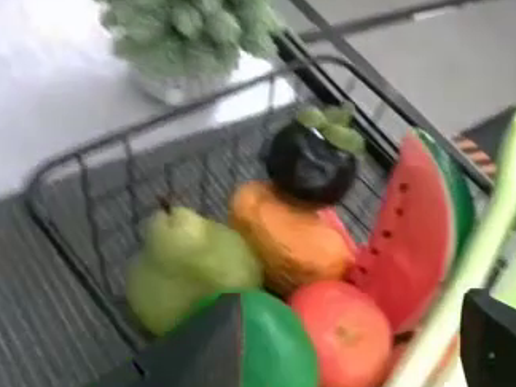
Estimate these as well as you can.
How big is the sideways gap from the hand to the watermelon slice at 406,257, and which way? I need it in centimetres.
4.4 centimetres right
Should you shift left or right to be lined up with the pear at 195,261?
left
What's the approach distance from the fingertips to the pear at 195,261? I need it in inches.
around 6.4 inches
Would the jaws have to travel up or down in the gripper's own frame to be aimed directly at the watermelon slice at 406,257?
down
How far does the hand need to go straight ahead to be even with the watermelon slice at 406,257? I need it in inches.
around 7.3 inches
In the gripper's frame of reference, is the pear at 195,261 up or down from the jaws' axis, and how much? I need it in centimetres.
5.9 centimetres down
